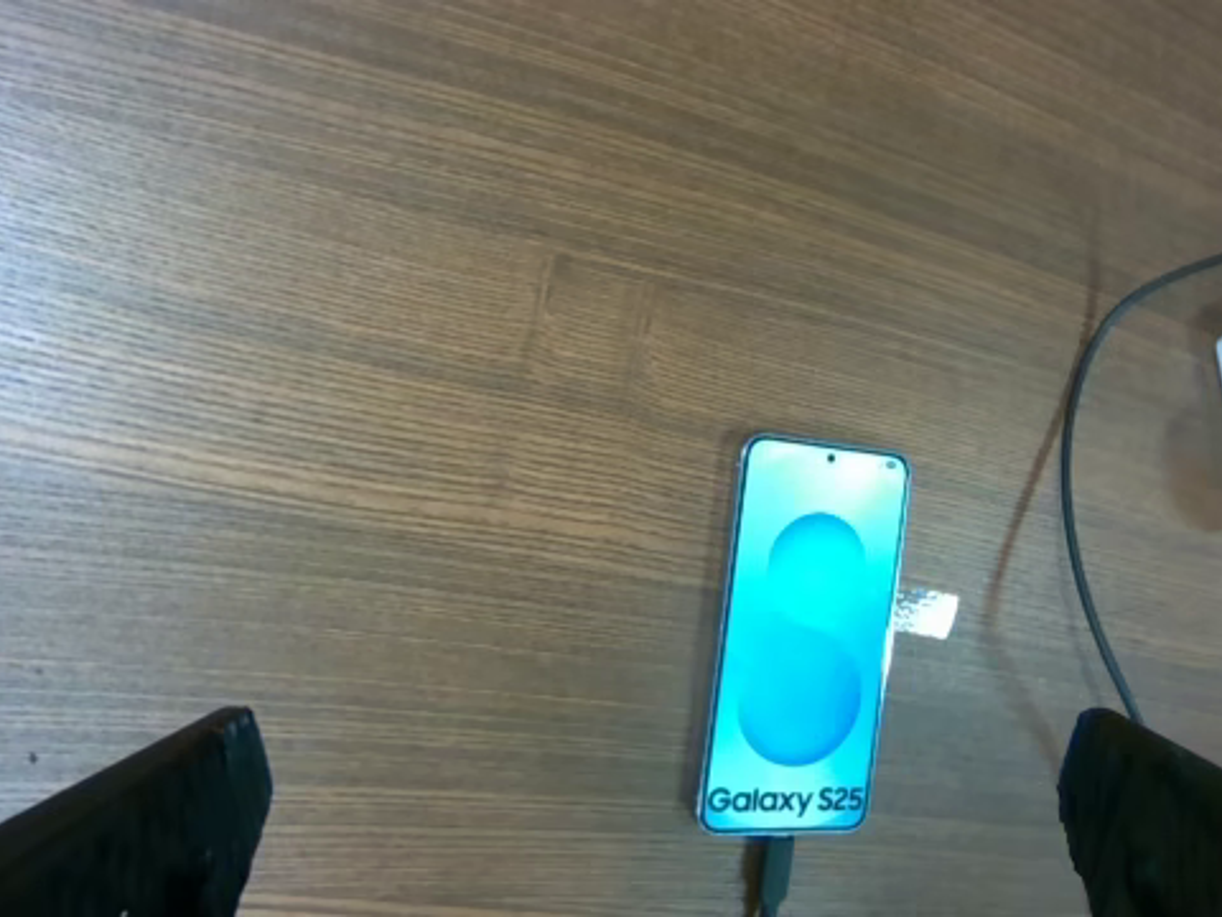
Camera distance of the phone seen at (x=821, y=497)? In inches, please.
12.2 in
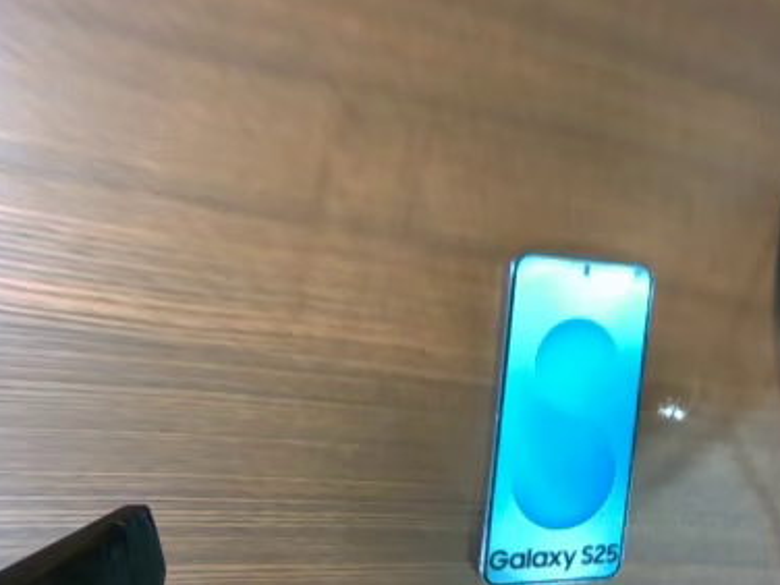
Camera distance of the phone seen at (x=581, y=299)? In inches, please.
11.7 in
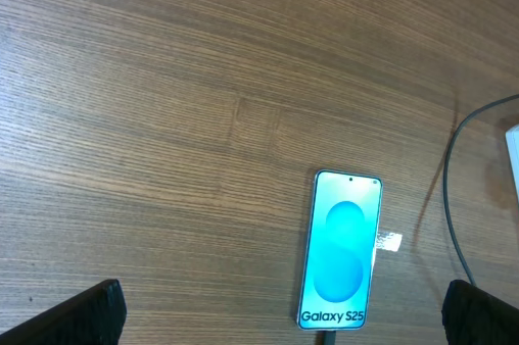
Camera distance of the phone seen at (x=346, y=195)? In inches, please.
12.2 in
